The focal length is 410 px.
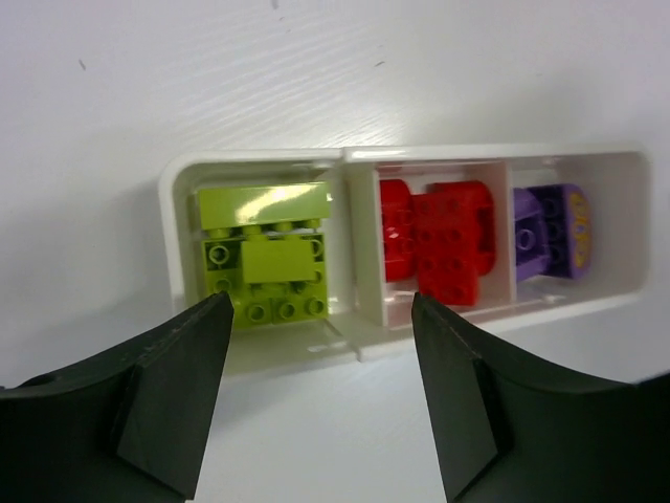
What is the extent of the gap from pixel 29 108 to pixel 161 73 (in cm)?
6.2

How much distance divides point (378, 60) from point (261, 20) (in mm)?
72

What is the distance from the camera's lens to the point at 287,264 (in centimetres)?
18.2

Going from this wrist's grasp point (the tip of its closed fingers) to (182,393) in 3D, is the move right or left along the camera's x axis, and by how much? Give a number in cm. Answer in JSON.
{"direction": "left", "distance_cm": 3.4}

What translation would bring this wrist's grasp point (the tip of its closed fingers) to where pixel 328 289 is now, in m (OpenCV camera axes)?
(0.000, 0.004, 0.094)

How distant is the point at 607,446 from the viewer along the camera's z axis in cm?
4.9

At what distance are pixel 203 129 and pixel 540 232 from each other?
8.43 inches

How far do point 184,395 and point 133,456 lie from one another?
0.03m

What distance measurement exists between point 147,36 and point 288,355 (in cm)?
17.5

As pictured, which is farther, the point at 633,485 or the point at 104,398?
the point at 104,398

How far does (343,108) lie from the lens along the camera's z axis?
24.3 cm

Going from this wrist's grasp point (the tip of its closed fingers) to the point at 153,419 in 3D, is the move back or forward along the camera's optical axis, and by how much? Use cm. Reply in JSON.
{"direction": "back", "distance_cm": 6.0}

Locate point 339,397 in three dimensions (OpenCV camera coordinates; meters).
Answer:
(0.000, 0.090, 0.255)

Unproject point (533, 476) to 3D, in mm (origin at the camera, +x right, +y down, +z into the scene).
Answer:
(31, 36, 65)

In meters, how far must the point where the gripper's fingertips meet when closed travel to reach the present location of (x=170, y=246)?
0.07

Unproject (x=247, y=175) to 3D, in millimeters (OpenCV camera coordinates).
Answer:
(-44, -37, 199)

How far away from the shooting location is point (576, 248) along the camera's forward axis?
0.27 m

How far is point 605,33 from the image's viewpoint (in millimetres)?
308

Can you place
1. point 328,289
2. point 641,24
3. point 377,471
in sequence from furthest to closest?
point 641,24 > point 377,471 > point 328,289

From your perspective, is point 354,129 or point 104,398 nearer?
point 104,398

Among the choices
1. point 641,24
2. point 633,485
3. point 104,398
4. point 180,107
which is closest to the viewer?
point 633,485

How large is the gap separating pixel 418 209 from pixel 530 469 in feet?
0.58

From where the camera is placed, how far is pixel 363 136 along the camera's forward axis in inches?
9.79

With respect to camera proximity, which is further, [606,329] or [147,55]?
[606,329]

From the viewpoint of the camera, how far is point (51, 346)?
0.660 ft

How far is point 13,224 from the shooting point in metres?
0.19

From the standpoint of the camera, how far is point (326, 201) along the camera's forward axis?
20.9cm
